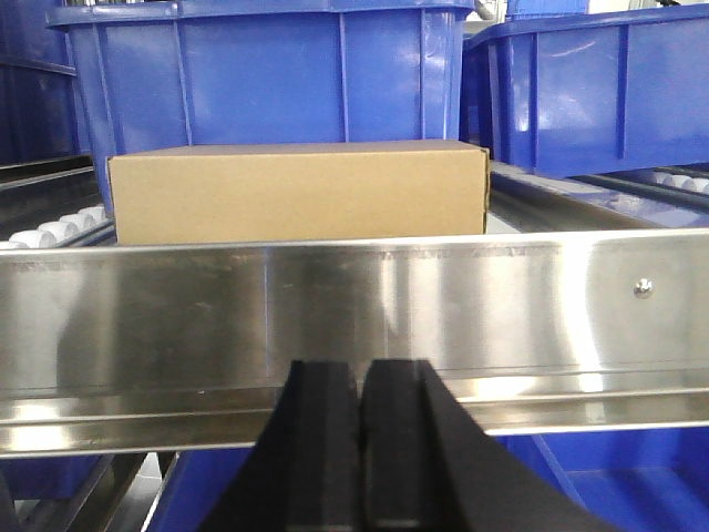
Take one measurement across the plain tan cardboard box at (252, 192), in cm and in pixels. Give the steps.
Actual size ≈ 23.0 cm
Endpoints: (112, 197), (488, 186)
Size in the image = √((488 − 112)² + (197 − 186)²) = 376 px
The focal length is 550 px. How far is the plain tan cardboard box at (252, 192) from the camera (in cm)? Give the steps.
Depth = focal length × actual size / size in the image = 550 × 23.0 / 376 = 33.6 cm
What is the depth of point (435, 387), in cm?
10.0
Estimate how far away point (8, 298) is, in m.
0.237
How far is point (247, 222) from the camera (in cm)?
33.8
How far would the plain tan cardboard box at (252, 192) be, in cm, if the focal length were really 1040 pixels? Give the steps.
Depth = focal length × actual size / size in the image = 1040 × 23.0 / 376 = 63.6 cm
